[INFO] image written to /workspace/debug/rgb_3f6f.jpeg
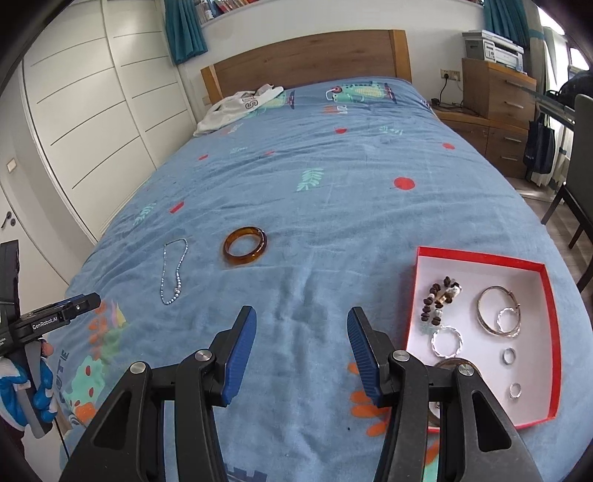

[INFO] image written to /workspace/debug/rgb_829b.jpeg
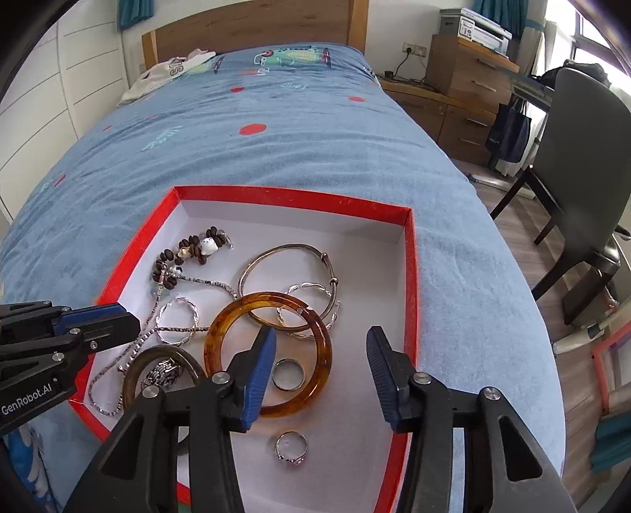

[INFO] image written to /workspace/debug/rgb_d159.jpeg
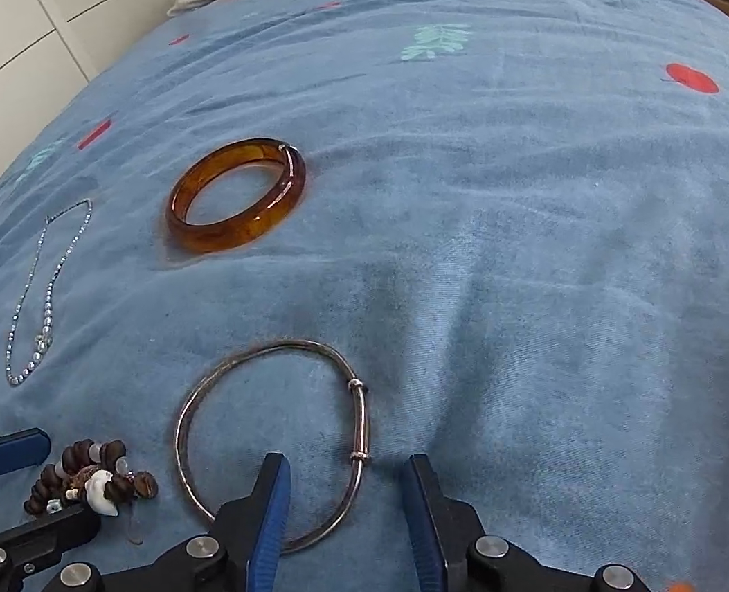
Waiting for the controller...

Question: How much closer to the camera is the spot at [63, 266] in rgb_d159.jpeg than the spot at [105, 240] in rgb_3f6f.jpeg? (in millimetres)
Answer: 370 mm

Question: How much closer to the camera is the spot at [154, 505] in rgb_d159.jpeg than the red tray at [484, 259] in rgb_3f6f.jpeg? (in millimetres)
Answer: 101 mm

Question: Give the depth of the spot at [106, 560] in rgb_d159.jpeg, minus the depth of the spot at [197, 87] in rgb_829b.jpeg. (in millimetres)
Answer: -533 mm

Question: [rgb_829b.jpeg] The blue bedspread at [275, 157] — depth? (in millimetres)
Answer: 264 mm

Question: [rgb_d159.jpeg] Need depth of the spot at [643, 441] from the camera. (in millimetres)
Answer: 94 mm

